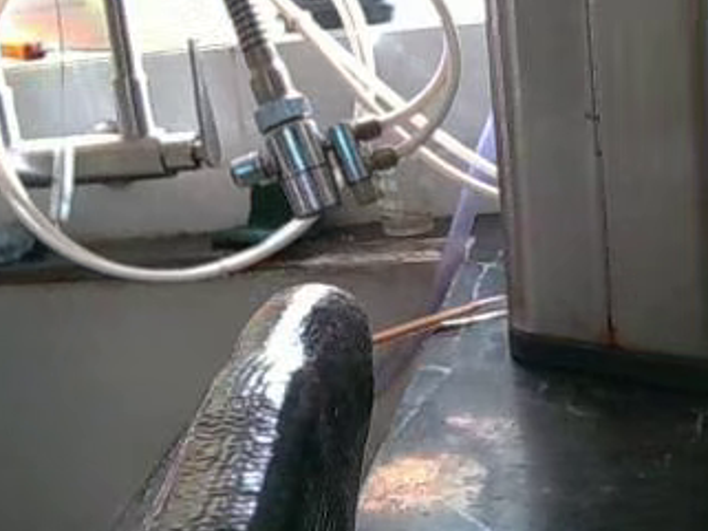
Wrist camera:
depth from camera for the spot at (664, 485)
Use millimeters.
About 233 mm

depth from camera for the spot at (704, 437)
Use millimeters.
About 255 mm

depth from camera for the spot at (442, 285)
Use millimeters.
About 503 mm

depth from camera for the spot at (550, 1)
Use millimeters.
About 284 mm

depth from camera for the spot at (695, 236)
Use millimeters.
About 276 mm

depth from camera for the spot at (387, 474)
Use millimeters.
About 260 mm

